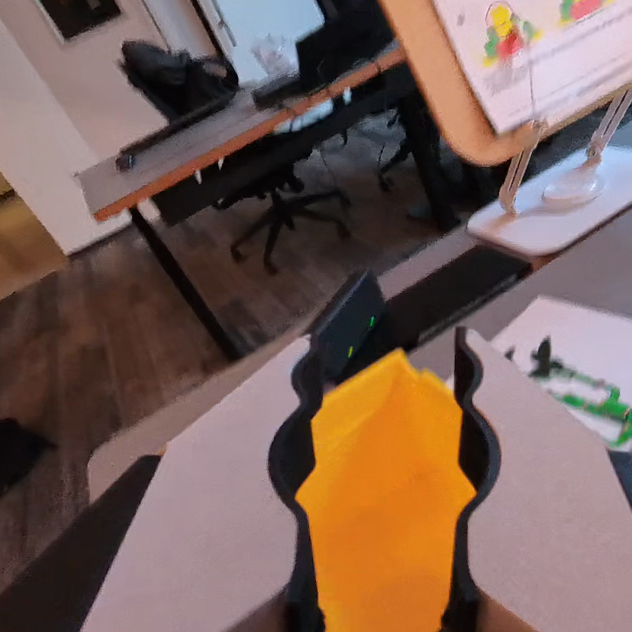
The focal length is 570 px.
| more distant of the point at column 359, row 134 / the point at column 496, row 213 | The point at column 359, row 134. |
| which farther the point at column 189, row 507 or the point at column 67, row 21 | The point at column 67, row 21. |
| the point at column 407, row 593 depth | 343 mm. |
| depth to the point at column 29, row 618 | 70 mm. |
